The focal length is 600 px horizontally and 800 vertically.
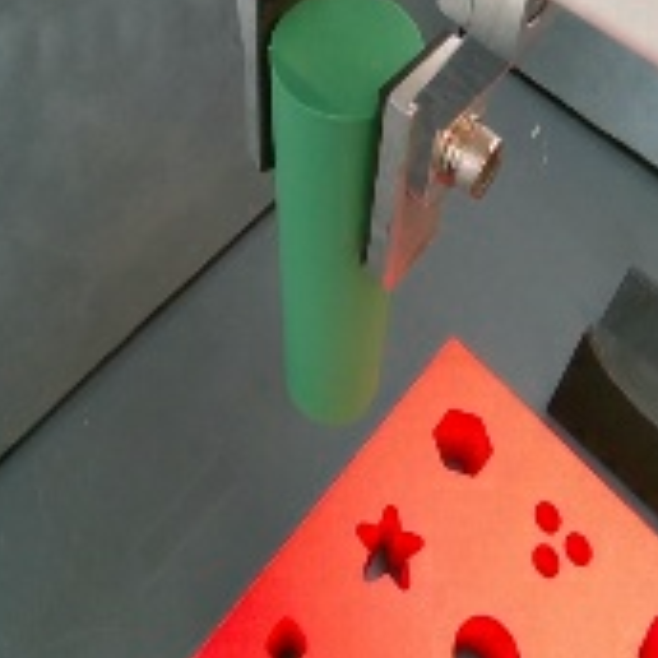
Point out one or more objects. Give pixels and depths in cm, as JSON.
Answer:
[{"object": "green cylindrical peg", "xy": [330, 277], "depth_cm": 15.2}, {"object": "red block", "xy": [514, 621], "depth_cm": 32.5}]

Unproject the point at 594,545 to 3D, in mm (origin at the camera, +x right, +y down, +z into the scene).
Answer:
(149, 91, 345)

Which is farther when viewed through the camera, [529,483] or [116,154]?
[116,154]

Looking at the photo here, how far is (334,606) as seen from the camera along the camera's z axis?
12.72 inches

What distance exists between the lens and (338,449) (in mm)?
418

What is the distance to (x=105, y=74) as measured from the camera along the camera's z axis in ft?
1.390

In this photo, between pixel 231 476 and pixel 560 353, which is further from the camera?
pixel 560 353

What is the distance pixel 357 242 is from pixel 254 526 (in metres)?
0.277

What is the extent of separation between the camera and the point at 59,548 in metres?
0.379

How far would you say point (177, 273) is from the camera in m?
0.465

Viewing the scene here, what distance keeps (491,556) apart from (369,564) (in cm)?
7.4

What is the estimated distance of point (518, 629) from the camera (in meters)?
0.323

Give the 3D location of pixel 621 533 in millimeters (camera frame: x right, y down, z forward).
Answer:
(166, 87, 349)

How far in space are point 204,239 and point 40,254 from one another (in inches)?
4.92

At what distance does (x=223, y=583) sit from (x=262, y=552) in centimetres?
2.8

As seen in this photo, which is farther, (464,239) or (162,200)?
(464,239)

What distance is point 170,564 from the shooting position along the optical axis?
378 mm

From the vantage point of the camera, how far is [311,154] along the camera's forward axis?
12.8 centimetres
